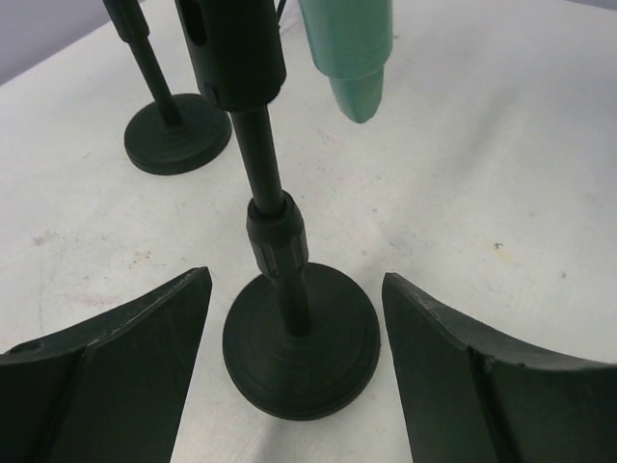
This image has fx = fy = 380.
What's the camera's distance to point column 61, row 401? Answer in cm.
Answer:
6 centimetres.
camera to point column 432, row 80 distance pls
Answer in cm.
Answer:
42 centimetres.
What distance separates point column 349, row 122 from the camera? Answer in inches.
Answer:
15 inches.
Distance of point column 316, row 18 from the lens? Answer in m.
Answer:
0.13 metres.
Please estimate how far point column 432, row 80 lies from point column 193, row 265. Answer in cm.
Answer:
33 centimetres.
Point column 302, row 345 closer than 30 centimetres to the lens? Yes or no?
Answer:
Yes.
